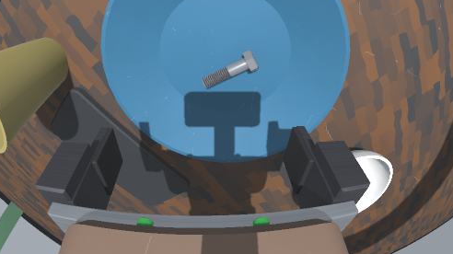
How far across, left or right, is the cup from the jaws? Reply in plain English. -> 11.5 centimetres to the left to line up with the cup.
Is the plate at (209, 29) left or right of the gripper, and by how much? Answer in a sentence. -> That's 0.4 centimetres to the right.
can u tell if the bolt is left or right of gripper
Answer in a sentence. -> That's right.
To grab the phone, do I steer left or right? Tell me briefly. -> From what I can see, left.
